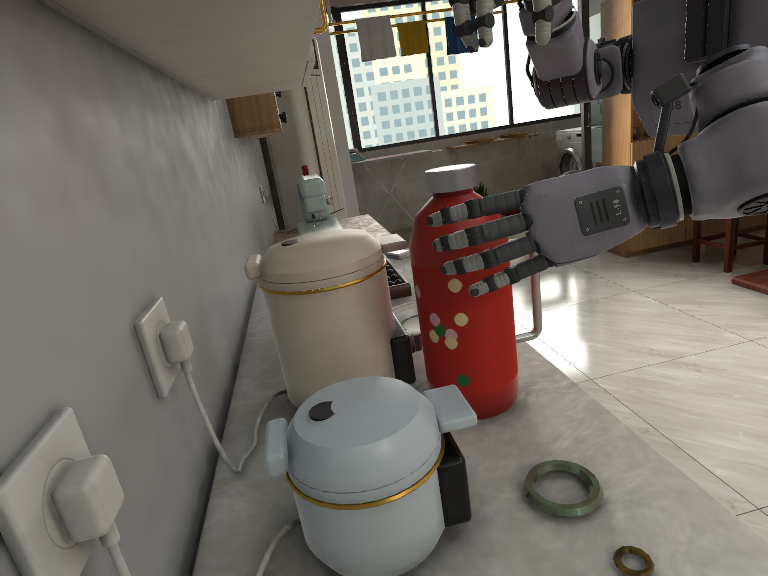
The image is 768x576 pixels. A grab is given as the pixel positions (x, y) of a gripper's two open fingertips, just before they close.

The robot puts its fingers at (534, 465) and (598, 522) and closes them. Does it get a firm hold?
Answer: Yes

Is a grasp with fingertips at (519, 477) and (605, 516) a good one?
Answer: Yes

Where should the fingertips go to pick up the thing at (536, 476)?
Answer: [[514, 487], [613, 496]]

